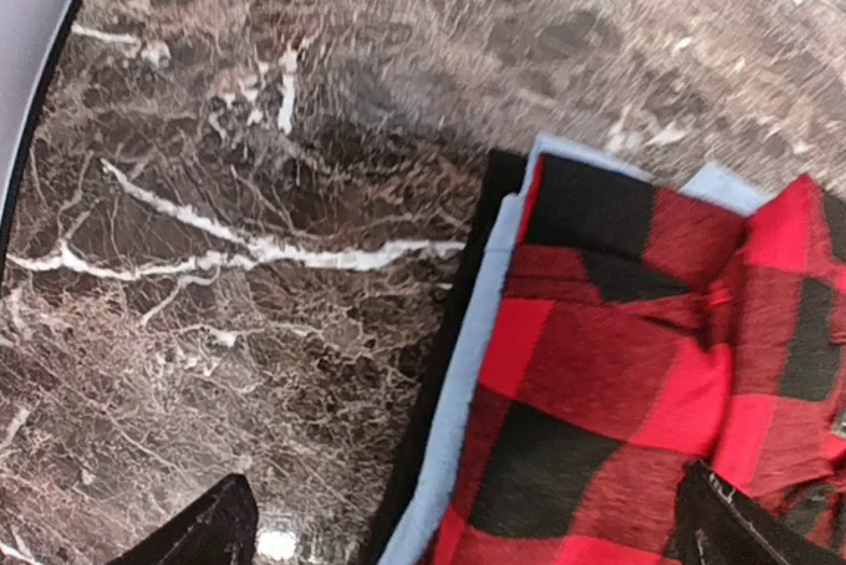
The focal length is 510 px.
How far is the red-and-black checked flannel located at [672, 331] from my fingertips, in inches? Answer: 3.0
